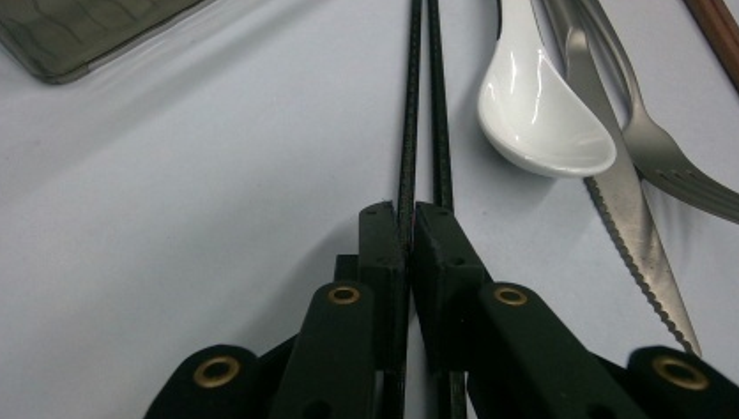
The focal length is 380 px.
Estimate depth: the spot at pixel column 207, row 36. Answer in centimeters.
about 14.6 cm
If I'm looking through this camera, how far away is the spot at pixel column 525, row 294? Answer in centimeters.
about 7.0 cm
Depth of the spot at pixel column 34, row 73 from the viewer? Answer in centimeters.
about 12.4 cm
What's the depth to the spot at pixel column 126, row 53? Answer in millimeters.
about 139 mm
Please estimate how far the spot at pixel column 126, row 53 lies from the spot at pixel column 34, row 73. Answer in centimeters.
about 2.8 cm
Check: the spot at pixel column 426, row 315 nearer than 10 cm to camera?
yes
